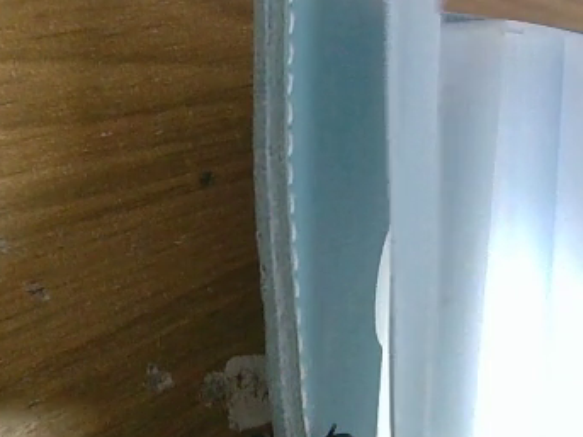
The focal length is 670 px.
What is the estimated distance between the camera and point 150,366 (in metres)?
0.097

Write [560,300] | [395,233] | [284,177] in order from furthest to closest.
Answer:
[560,300] → [395,233] → [284,177]

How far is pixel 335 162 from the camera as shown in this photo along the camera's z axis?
3.60 inches

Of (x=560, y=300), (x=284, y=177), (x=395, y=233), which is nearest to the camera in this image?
(x=284, y=177)

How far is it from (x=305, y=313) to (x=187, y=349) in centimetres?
2.7

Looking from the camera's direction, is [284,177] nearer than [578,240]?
Yes

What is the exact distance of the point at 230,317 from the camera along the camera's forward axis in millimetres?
106

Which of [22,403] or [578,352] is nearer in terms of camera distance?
[22,403]

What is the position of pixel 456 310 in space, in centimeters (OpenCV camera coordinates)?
(3.2, 1.8, 13.0)

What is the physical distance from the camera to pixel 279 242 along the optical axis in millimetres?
79

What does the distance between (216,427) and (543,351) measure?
7.5cm

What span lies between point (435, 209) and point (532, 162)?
2.6 cm

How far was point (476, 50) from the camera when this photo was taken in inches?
4.88

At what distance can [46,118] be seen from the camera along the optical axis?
0.273ft

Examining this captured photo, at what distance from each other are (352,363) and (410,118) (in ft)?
0.140

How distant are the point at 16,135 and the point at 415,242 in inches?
2.70

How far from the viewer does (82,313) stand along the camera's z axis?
89mm

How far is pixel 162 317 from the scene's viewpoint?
0.321 ft

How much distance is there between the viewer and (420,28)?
0.117 m

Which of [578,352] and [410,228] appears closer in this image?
[410,228]

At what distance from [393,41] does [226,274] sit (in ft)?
0.153

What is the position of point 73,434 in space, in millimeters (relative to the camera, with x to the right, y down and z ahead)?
(-30, 29, 90)

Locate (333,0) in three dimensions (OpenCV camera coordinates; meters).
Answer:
(0.006, -0.029, 0.089)
